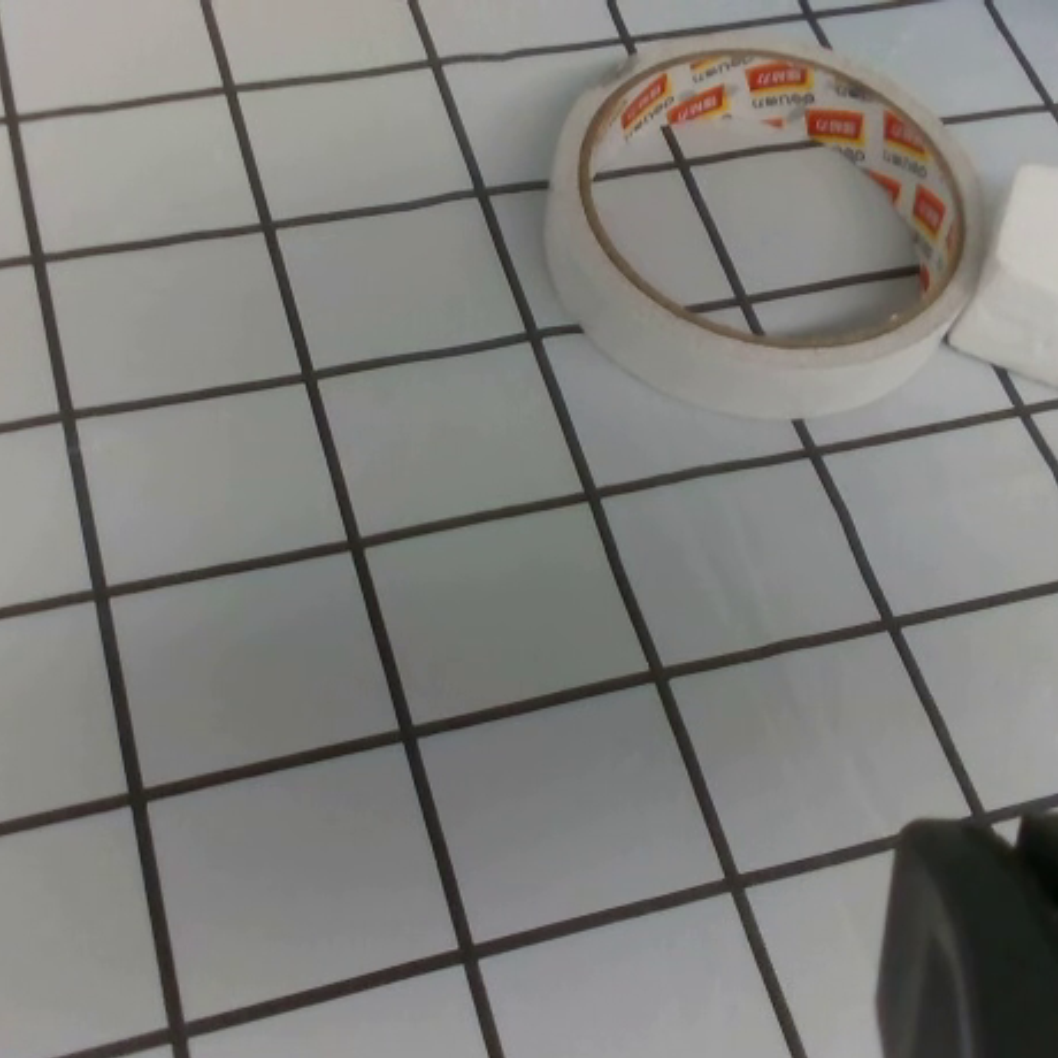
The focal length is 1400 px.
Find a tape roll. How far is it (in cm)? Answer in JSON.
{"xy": [803, 90], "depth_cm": 36.7}
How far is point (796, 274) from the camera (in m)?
0.35
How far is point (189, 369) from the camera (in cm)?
31.5
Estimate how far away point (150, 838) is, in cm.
26.0
